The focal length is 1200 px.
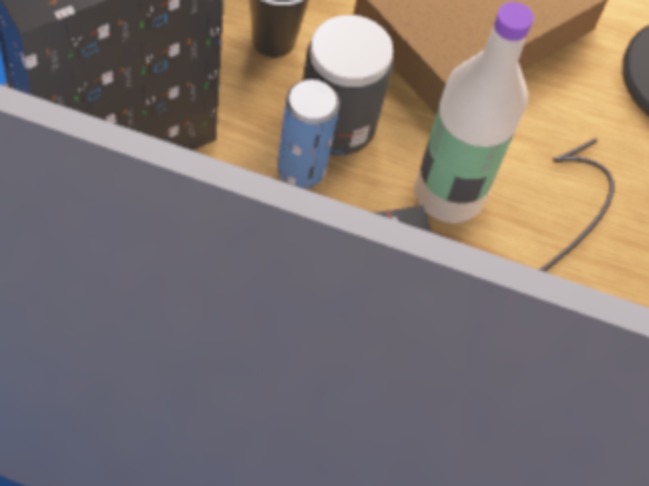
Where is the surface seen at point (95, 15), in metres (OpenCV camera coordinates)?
(-0.197, -0.197, 1.014)

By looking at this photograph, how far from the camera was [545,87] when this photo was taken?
139.8 centimetres

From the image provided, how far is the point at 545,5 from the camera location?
4.515 feet

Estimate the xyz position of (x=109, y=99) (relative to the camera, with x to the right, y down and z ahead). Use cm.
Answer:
(-20.5, -13.7, 113.4)

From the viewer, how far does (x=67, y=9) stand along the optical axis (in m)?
0.997

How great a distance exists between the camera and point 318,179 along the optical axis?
1.292 meters

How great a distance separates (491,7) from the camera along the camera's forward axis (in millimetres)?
1367

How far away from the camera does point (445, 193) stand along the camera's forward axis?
1255 mm

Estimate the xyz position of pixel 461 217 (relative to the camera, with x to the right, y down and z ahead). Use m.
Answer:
(0.142, -0.028, 1.293)

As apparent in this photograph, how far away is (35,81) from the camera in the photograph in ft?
3.426

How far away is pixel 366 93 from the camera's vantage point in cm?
122.0

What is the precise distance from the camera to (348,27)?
1229mm
